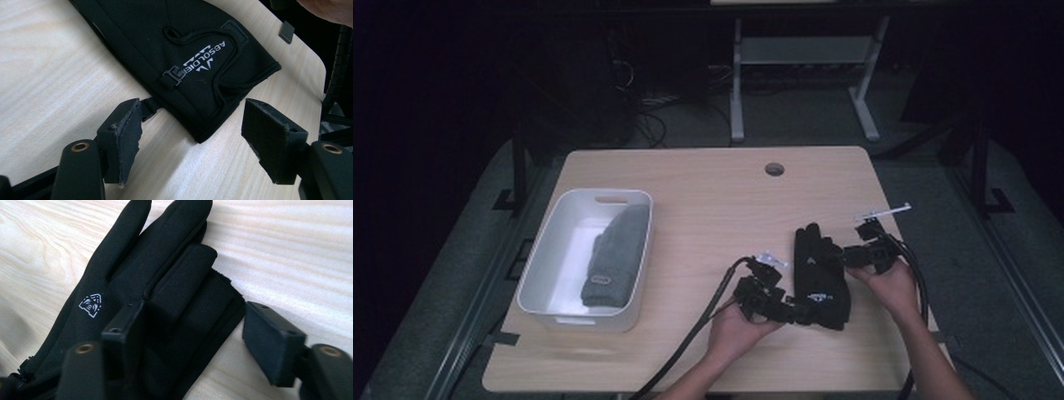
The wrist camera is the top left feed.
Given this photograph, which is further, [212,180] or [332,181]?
[212,180]

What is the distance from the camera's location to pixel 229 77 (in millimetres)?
153

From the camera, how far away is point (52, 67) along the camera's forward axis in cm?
11.4

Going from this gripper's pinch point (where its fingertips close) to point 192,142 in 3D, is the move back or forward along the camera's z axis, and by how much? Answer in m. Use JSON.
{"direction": "forward", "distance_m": 0.020}

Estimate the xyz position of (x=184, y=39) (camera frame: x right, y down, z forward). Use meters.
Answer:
(0.007, -0.049, 0.148)

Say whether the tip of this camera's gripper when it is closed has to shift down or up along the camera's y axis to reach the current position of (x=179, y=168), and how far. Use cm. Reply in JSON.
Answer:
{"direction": "down", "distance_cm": 4.0}

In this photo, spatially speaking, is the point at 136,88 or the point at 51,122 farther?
the point at 136,88

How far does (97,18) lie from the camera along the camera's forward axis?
13.0 centimetres

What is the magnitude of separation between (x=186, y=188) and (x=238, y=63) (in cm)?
11.3

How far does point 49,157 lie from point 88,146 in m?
0.051

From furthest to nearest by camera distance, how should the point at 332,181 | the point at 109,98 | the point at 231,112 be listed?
the point at 231,112
the point at 109,98
the point at 332,181

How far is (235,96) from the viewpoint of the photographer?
0.487 feet

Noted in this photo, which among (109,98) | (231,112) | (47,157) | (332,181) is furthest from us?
(231,112)

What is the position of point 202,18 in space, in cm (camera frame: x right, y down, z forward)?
(2.6, -7.7, 17.1)

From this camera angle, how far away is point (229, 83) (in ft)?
0.490

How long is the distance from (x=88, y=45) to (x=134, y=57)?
0.110 feet

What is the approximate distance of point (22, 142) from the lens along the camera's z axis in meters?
0.093

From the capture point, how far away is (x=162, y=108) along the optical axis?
0.133 m

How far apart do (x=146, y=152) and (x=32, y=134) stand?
0.064m

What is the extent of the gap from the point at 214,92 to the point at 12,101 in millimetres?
129

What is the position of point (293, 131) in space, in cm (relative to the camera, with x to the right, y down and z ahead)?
(4.4, 1.2, 6.7)

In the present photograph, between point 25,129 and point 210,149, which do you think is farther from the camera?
point 210,149

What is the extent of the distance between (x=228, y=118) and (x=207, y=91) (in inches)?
1.36

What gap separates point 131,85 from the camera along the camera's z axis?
0.430ft

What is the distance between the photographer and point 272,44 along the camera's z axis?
234 millimetres

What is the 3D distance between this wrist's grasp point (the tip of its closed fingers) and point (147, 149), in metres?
0.039

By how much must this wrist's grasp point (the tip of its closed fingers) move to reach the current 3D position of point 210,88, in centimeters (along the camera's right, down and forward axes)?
(1.7, -1.5, 3.0)
